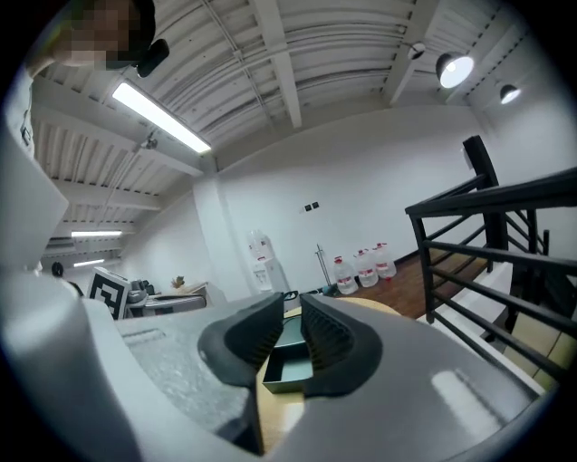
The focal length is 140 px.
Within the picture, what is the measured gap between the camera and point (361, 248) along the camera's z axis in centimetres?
183.1

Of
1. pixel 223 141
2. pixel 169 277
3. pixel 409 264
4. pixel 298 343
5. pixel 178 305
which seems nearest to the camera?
pixel 178 305

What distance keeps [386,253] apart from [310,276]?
44.71 inches

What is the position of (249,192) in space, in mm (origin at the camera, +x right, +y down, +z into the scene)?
(-622, -612, 2094)

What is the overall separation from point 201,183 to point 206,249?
1.170 meters

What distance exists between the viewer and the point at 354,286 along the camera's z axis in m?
1.698

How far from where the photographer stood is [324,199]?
6.275ft

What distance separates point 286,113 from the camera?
177.3 cm

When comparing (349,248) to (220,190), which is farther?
(220,190)

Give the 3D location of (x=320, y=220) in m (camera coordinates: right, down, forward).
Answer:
(0.458, -0.150, 1.937)

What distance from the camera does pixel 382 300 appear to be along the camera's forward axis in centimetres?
125.2

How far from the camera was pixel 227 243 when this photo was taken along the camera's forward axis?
1.999 m

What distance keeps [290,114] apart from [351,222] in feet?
5.722

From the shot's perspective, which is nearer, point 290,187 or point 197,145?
point 197,145

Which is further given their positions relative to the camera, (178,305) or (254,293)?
(254,293)

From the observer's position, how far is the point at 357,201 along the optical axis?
1.821 m

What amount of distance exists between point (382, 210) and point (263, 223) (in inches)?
71.17

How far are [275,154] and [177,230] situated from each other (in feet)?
7.969

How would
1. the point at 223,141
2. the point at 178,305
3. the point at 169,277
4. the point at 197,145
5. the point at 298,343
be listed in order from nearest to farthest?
the point at 178,305
the point at 298,343
the point at 197,145
the point at 223,141
the point at 169,277

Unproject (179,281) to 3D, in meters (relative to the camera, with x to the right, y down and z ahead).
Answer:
(-2.055, 0.953, 2.129)

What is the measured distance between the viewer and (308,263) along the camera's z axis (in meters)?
1.991

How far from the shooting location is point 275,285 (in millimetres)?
1810

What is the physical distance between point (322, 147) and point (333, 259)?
171.5 centimetres
